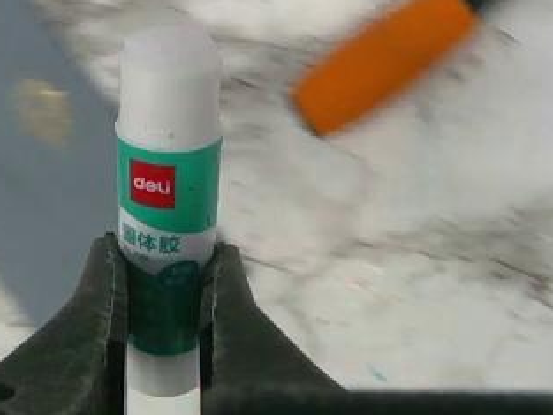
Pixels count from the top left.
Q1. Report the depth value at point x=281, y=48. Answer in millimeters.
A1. I'd estimate 259 millimeters.

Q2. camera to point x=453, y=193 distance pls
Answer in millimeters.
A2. It's roughly 254 millimeters from the lens.

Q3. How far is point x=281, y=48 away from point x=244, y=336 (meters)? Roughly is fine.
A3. Best guess: 0.18 meters.

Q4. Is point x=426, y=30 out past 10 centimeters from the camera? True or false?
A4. true

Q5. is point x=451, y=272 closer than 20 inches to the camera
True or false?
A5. true

